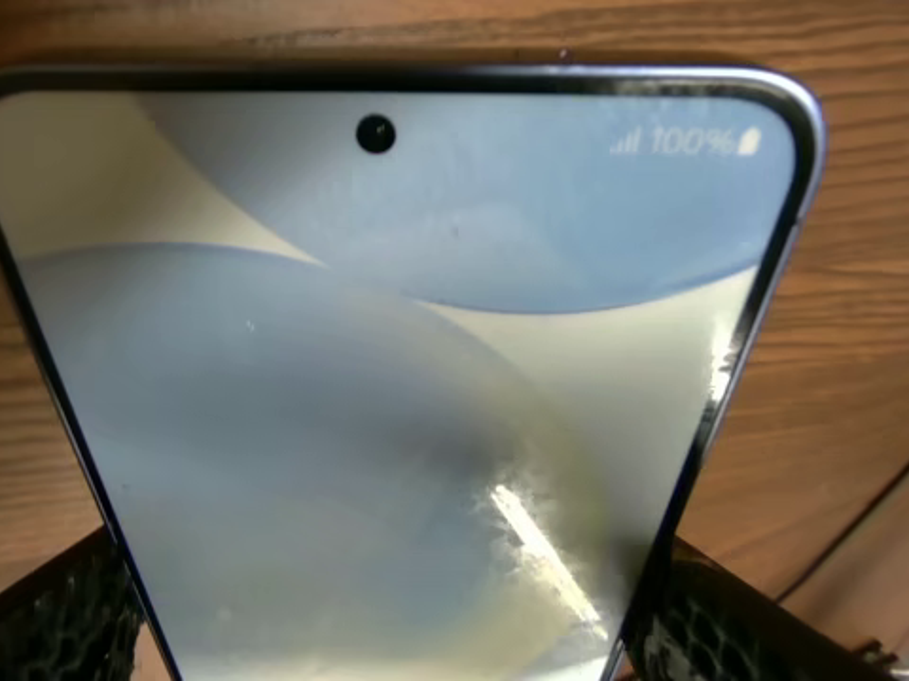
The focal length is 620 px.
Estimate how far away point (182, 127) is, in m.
0.052
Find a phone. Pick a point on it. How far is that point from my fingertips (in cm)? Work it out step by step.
Where the fingertips would meet: pixel (392, 559), depth ≈ 9.5 cm
Phone: pixel (391, 282), depth ≈ 5.8 cm
Forward = object depth - fingertip depth = 5.8 - 9.5 = -3.7 cm
Right of the fingertips ≈ 0.0 cm
Down from the fingertips ≈ -3.9 cm
Straight-line distance = √(forward² + right² + down²) = √((-3.7)² + 0.0² + (-3.9)²) = 5.4 cm
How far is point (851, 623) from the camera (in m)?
0.491
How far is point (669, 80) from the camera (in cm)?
4.8
